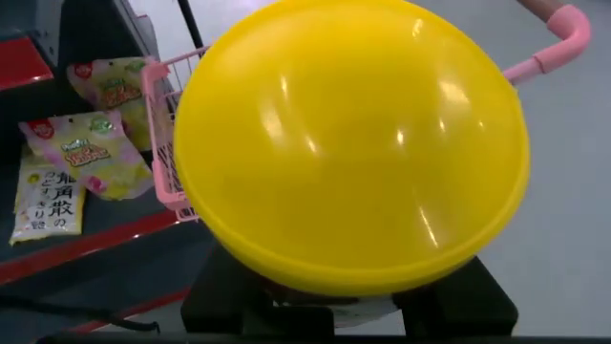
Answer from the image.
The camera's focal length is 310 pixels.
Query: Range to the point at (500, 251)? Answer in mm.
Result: 1148
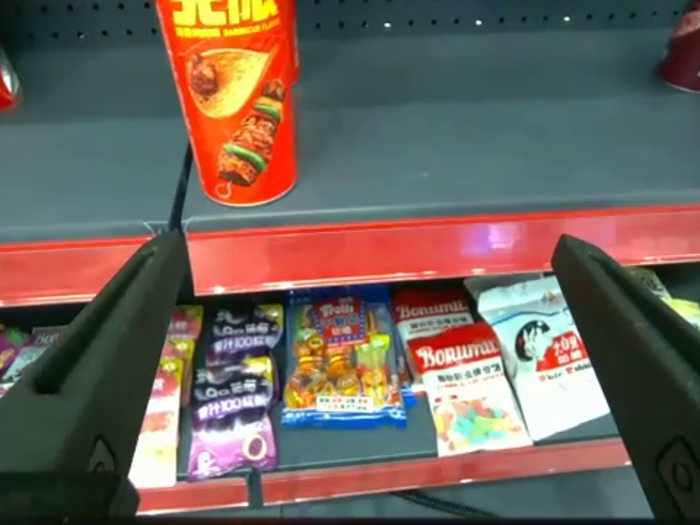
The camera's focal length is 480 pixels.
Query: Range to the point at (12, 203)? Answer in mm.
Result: 312
